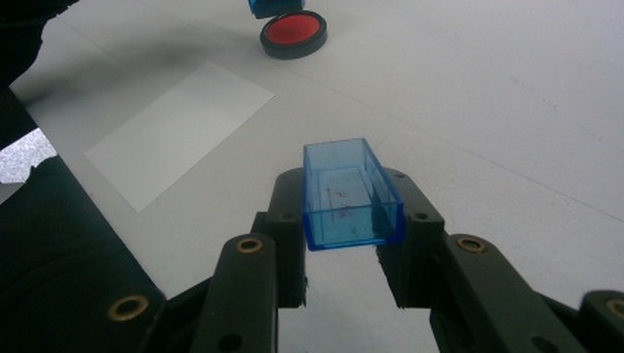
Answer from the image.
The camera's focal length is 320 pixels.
Compute the depth of point (34,252) in camera coordinates.

23cm

Find the distance between point (368,283) and the camera.

18cm

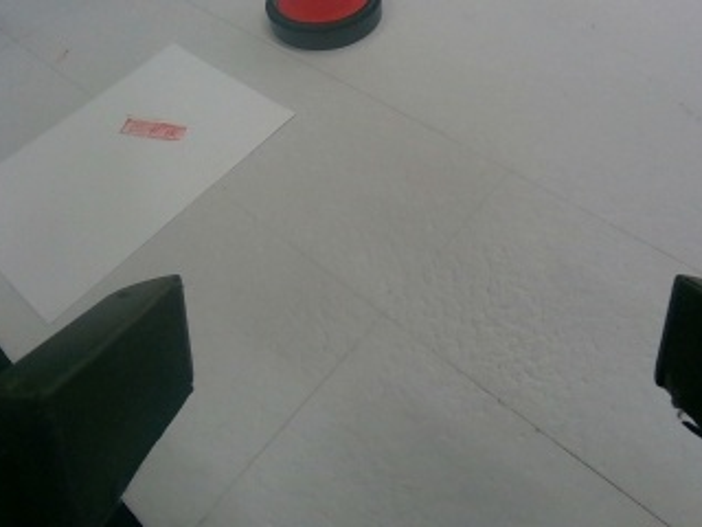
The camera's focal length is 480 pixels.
Compute the depth of point (341,317) in camera coordinates.

19cm

Find the distance between point (663,40) and the camera.

25cm

